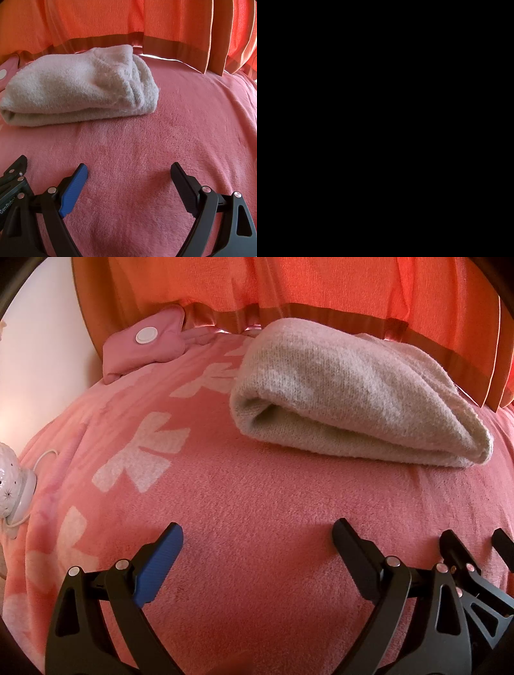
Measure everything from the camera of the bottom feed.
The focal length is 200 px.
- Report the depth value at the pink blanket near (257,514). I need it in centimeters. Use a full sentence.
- Along the camera's viewing axis, the pink blanket near (257,514) is 13 cm out.
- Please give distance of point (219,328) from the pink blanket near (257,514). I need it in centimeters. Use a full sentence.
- The estimated distance from the pink blanket near (257,514) to point (219,328) is 47 cm.
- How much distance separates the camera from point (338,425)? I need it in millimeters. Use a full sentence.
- The estimated depth of point (338,425) from the camera is 129 mm.
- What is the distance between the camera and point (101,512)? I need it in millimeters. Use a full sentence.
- The estimated depth of point (101,512) from the camera is 131 mm.
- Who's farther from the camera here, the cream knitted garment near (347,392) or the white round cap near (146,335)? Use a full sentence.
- Of the cream knitted garment near (347,392) and the white round cap near (146,335), the camera is farther from the white round cap.
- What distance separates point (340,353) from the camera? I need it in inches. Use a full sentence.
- From the lens, point (340,353) is about 4 in away.
